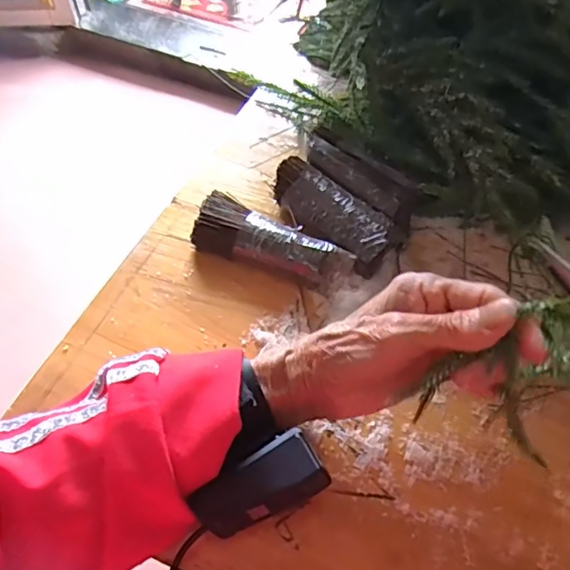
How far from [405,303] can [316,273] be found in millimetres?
101

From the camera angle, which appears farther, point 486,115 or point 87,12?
point 87,12

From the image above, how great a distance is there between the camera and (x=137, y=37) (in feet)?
6.130

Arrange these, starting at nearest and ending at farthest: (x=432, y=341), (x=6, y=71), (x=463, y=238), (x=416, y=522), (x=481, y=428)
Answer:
(x=432, y=341)
(x=416, y=522)
(x=481, y=428)
(x=463, y=238)
(x=6, y=71)

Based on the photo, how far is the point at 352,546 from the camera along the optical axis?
0.297 m

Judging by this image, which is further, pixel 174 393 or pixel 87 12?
pixel 87 12

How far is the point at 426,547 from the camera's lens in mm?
296

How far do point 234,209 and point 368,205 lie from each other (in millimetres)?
103

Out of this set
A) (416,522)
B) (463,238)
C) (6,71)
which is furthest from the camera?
(6,71)

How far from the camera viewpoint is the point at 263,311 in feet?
1.258

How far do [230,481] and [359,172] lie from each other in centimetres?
25.6

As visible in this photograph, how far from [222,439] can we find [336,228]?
19.3 centimetres

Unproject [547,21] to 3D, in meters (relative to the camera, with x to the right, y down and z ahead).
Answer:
(0.190, -0.190, 0.386)

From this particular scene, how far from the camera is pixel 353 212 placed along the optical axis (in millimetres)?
402

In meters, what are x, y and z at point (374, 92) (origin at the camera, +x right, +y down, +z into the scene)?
(0.076, -0.162, 0.451)

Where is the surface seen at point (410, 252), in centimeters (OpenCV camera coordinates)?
(10.0, -2.6, 42.5)

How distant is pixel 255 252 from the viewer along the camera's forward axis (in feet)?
1.299

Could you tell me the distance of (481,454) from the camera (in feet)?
1.075

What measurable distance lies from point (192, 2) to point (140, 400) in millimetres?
2260

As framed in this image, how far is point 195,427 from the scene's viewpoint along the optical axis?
0.273 m

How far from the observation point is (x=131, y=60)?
1.877 metres

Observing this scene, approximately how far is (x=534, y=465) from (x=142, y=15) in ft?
6.946

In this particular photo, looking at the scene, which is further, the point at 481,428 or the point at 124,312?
the point at 124,312
